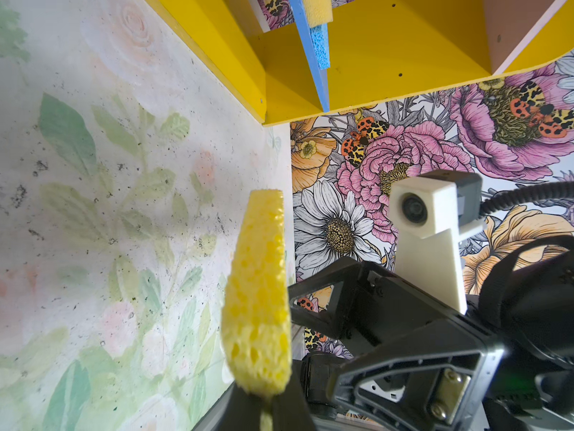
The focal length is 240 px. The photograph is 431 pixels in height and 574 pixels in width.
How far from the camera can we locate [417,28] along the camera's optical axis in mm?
439

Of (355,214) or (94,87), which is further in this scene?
(355,214)

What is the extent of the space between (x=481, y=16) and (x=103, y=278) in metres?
0.621

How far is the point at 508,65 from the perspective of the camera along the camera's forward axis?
1.258ft

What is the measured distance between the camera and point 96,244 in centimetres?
17.0

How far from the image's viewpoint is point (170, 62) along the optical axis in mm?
253

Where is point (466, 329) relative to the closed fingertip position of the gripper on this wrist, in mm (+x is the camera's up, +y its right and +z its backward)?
(-11, 108, -50)

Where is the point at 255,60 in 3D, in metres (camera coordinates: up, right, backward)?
(0.286, -0.064, -0.464)

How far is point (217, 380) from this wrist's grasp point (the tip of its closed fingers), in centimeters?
27.7

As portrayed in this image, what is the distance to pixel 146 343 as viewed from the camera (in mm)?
209

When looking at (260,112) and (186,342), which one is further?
(260,112)

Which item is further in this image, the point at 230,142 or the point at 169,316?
the point at 230,142

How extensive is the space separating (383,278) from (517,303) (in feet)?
0.291

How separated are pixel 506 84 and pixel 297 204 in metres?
0.637

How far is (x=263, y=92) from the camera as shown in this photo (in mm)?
499

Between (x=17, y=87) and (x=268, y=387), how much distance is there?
0.202 meters

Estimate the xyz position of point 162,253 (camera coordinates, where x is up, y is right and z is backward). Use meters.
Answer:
(-0.035, -0.124, -0.232)

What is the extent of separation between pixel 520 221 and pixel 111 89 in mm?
878

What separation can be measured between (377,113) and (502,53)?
0.406 m

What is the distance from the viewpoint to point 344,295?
0.206m

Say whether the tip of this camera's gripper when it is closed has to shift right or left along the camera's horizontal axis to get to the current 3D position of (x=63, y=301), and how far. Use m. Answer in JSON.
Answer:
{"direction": "left", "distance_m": 0.138}

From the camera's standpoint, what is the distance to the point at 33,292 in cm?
13.3

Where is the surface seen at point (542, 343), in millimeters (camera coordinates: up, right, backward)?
(-78, 166, -177)

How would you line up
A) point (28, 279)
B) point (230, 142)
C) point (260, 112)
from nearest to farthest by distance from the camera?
point (28, 279)
point (230, 142)
point (260, 112)

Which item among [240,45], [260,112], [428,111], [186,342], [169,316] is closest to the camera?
[169,316]

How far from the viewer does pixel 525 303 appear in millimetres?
183

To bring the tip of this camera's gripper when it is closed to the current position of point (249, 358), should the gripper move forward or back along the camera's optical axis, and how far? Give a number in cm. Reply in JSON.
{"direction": "back", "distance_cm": 3.5}
